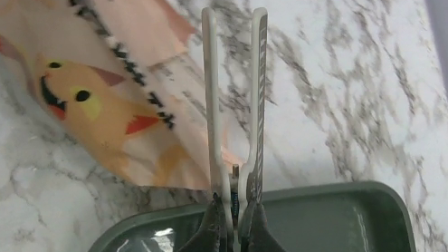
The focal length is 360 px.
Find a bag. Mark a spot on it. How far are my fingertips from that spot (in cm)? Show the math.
Where the fingertips would meet: at (240, 209), depth: about 14.9 cm
Bag: at (74, 15), depth: about 20.1 cm
Ahead = object depth - fingertip depth = 20.1 - 14.9 = 5.2 cm
Right of the fingertips: about -9.7 cm
Down from the fingertips: about -10.3 cm
Straight-line distance = sqrt(ahead^2 + right^2 + down^2) = sqrt(5.2^2 + (-9.7)^2 + (-10.3)^2) = 15.1 cm
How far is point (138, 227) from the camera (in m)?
0.346
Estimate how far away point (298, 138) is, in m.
0.425
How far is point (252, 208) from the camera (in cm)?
13.6
